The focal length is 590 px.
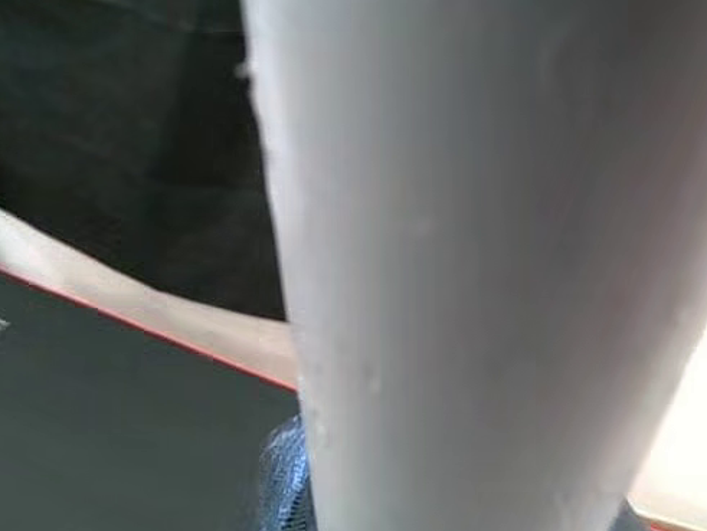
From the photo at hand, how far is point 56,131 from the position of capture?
31.67 inches

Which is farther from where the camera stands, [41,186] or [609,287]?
[41,186]

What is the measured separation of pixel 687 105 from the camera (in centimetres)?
4.0

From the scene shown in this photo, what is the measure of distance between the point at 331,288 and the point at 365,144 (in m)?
0.013

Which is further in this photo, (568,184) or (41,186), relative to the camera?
(41,186)

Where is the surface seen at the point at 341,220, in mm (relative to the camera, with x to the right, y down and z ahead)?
(-1, -3, 46)

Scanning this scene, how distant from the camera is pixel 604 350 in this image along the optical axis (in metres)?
0.048

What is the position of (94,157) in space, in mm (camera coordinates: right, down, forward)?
(-359, -150, 809)

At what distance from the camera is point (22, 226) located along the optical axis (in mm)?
982

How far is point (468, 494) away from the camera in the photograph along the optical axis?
0.055 meters

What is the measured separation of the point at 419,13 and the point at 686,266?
1.15 inches

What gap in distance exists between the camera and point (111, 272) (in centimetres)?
98.0

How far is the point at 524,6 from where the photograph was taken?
3.6cm

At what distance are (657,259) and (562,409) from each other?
0.015 meters

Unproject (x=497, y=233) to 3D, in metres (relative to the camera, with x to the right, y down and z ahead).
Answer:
(0.011, -0.002, 0.043)

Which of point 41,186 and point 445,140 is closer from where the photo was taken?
point 445,140

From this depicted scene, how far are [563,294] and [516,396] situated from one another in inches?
0.40

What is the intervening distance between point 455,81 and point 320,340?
0.026 m

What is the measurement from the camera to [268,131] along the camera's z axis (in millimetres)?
49

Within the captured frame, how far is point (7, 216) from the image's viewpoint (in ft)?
3.206
